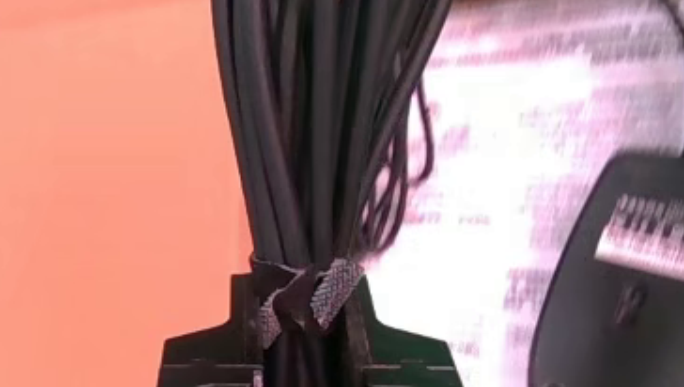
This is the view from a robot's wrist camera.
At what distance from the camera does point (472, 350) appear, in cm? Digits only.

30.1

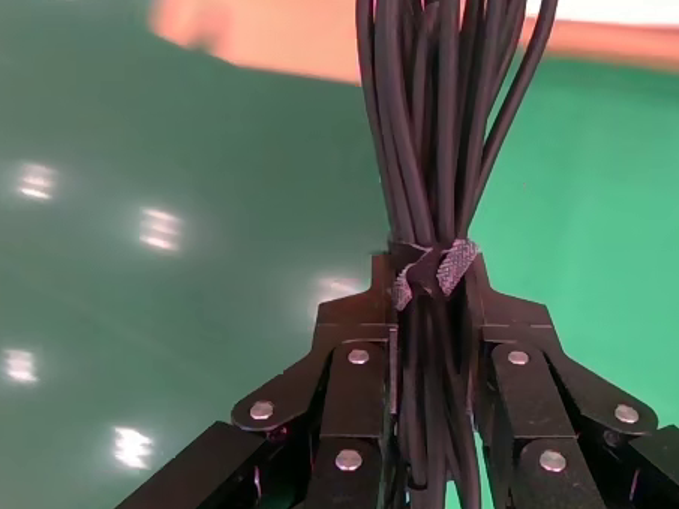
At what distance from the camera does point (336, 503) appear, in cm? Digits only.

8.9

